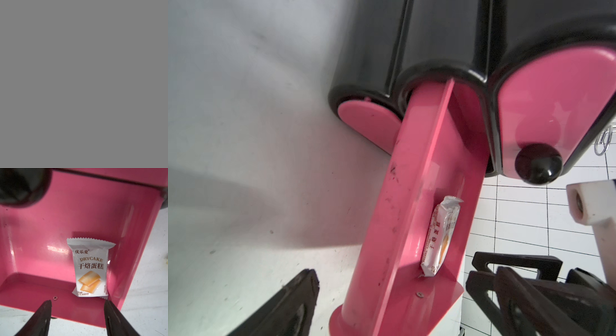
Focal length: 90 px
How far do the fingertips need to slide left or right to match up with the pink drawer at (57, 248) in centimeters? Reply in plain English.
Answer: About 3.4 cm to the left.
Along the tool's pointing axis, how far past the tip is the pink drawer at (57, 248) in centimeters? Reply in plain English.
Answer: 7.3 cm along the approach axis.
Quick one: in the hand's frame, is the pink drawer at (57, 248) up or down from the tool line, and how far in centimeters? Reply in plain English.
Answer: A correction of 2.7 cm up.
